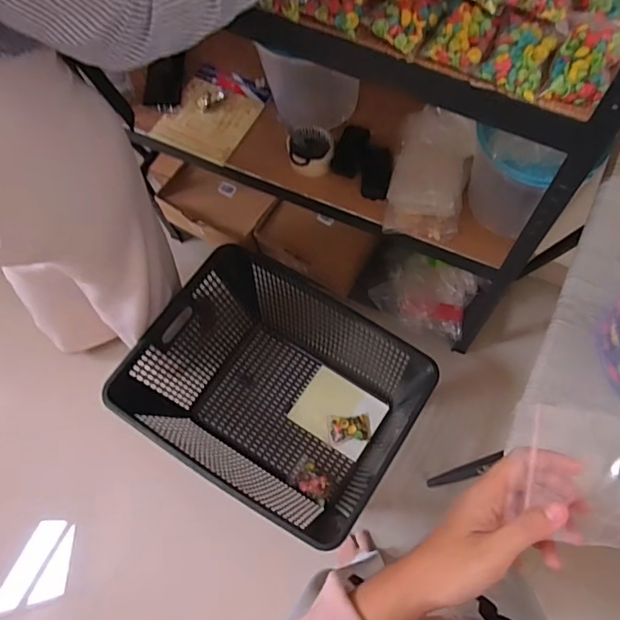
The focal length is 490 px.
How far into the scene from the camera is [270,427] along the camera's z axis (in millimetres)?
1306

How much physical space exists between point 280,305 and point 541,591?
841 mm

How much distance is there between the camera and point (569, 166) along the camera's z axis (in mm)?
590

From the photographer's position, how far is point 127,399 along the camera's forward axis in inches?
42.55

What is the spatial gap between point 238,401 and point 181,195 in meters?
0.555

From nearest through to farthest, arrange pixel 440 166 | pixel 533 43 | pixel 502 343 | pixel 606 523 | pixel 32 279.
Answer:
pixel 606 523 → pixel 533 43 → pixel 440 166 → pixel 32 279 → pixel 502 343

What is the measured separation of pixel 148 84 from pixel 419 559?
3.645 ft

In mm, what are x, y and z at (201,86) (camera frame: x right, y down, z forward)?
(-218, -461, 1093)

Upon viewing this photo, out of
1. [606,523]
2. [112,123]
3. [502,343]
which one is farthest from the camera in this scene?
[502,343]

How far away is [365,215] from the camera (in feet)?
3.122

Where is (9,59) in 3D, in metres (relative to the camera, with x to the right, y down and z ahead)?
(-0.277, -0.233, 0.520)

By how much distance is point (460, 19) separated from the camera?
56.7 cm

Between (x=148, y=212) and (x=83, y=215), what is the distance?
0.169 metres

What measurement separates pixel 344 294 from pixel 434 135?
0.492 metres

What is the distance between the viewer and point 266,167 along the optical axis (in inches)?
39.21

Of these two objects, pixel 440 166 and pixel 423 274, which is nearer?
pixel 440 166

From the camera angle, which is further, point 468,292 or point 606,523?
point 468,292

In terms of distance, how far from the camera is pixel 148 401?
1150mm

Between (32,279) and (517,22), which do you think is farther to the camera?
(32,279)

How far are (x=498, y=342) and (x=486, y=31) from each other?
1016 millimetres

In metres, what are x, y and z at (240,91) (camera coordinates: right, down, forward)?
(-0.137, -0.450, 1.077)

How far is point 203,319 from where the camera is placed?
1.225m

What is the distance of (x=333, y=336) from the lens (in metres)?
1.241
